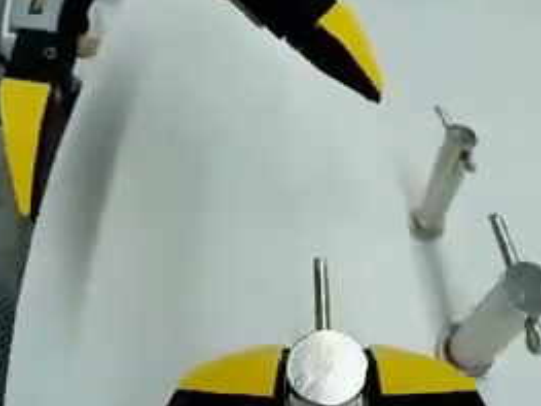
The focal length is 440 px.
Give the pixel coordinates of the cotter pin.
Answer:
[319,289]

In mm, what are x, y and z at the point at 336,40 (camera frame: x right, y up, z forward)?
(29, 72, 185)

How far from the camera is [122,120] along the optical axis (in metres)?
0.265

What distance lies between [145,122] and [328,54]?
0.127 metres

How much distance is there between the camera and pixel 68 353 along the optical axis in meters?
0.174

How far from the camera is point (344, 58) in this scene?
0.188 m

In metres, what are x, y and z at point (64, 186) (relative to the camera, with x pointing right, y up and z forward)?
(-0.118, 0.007, 0.233)

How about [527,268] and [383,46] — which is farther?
[383,46]

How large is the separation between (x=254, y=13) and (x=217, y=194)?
0.093 meters

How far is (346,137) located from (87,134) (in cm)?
15.9

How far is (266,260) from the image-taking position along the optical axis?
0.201m

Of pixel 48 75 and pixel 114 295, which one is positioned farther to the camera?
pixel 114 295

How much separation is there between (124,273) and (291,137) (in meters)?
0.119

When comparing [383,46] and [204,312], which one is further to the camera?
[383,46]

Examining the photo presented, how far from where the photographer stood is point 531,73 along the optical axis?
28.6 centimetres

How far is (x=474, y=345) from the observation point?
0.142 metres

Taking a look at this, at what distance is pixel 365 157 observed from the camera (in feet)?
0.781

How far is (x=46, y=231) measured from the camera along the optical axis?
214 mm
